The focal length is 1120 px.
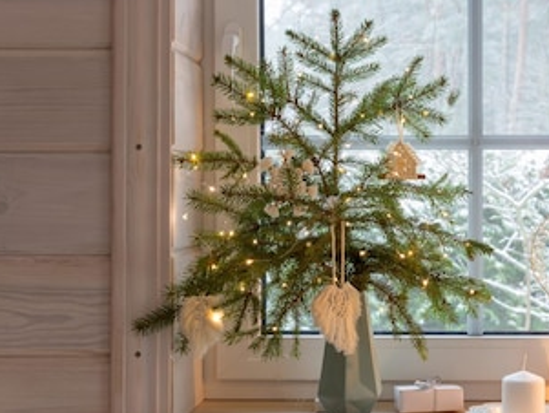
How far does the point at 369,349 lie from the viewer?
1.64 meters

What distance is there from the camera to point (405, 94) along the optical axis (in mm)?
1645

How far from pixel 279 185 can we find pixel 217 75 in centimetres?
20

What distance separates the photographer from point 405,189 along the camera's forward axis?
1612 mm

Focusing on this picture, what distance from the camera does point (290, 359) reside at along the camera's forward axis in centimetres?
182

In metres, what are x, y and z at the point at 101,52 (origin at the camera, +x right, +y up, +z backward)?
(-0.25, 0.22, -1.65)

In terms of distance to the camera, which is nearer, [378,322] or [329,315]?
[329,315]

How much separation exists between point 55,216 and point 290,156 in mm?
351

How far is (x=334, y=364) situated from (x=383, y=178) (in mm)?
282

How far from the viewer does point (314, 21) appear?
72.9 inches

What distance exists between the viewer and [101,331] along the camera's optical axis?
1.65 meters

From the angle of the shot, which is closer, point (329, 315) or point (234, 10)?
point (329, 315)

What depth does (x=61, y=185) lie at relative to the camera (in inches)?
65.3

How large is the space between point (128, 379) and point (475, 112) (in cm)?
69

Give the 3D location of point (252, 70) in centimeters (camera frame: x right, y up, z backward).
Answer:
(-3, 20, -165)

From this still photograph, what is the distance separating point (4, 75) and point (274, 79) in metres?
0.39

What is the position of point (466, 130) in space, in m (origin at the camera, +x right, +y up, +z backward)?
(0.31, 0.12, -1.81)

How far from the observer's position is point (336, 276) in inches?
63.7

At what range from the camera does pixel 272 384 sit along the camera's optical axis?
72.0 inches

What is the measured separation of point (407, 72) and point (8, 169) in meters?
0.60
